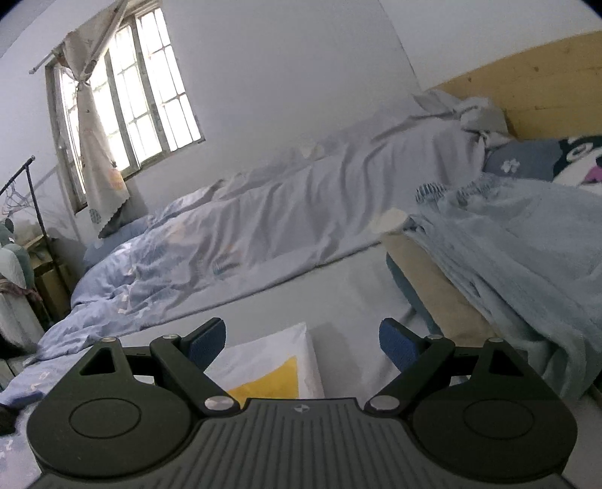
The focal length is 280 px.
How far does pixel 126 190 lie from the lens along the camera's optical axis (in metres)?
1.27

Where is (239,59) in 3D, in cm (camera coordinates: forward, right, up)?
(115.4, -30.9, 99.6)

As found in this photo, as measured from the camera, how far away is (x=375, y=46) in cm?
115.7

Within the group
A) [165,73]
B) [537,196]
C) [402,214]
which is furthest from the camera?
[165,73]

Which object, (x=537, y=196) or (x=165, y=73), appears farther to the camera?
(x=165, y=73)

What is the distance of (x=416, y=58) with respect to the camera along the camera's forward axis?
1105 millimetres

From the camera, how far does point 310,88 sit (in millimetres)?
1213

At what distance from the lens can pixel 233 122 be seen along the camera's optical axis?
1.25m

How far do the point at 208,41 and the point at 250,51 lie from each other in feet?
0.81

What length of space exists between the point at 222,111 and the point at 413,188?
101.7 centimetres

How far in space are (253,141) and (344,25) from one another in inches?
32.75

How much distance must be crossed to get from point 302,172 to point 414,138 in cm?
38.8

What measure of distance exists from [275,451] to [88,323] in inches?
41.63

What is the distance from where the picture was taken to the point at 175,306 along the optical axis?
2.213ft

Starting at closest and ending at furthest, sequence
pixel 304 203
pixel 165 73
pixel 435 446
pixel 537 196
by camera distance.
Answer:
1. pixel 435 446
2. pixel 537 196
3. pixel 304 203
4. pixel 165 73

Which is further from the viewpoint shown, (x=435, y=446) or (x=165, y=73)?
(x=165, y=73)

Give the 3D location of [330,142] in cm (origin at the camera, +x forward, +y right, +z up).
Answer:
(110.4, 12.6, 47.1)

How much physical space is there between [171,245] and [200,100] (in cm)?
82.5

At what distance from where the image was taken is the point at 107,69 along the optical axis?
1.12m

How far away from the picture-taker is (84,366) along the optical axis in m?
0.06

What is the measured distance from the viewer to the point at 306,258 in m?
0.66

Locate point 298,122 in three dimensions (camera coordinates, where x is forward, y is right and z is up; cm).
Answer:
(125.3, -1.0, 63.9)
